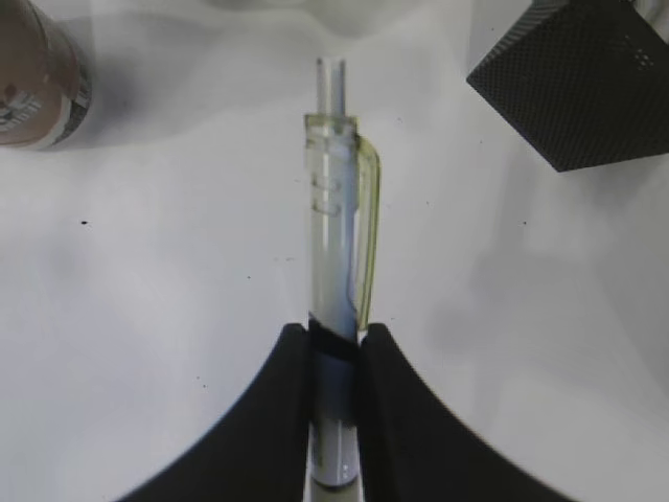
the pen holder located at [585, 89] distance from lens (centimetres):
20.7
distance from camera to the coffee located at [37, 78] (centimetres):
17.9
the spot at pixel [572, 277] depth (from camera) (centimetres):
27.6
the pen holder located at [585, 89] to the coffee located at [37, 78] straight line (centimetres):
20.5
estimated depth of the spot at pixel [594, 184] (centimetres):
27.7
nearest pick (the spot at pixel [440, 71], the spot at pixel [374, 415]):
spot at pixel [374, 415]
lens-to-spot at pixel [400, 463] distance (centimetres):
6.7
